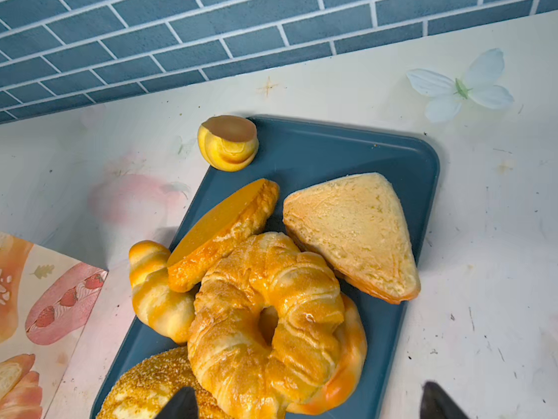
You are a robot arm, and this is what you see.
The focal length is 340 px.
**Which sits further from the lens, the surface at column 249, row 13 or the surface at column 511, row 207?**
The surface at column 249, row 13.

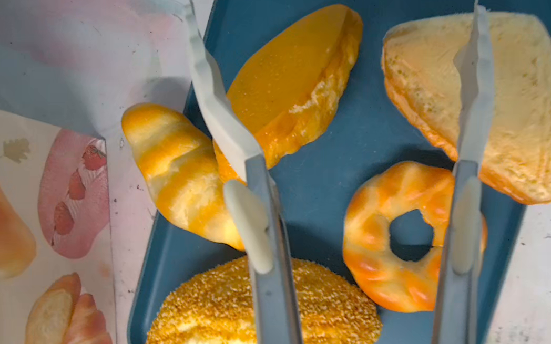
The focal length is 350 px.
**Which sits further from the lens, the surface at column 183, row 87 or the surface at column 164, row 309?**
The surface at column 183, row 87.

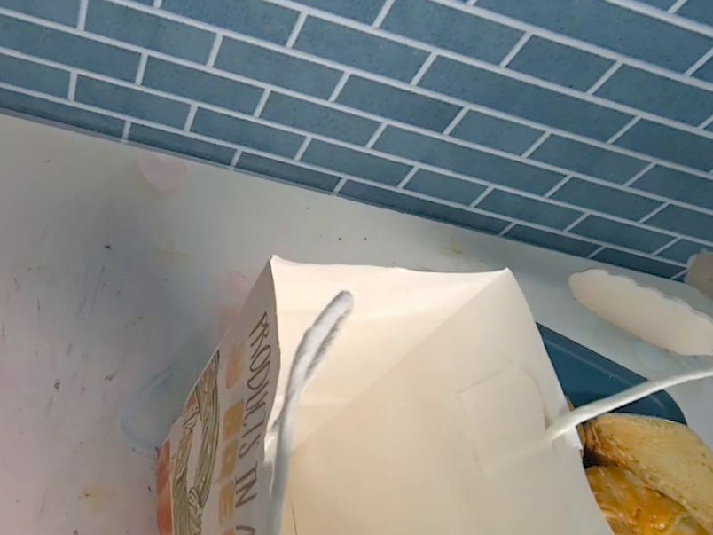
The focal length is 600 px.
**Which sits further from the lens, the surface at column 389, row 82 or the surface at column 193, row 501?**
The surface at column 389, row 82.

